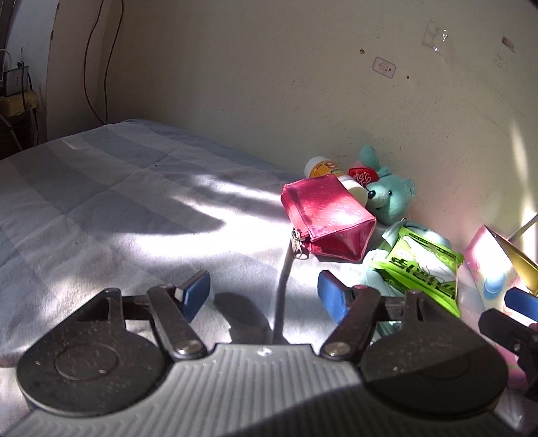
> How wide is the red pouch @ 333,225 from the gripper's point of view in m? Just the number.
0.074
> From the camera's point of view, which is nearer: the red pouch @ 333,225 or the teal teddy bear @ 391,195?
red pouch
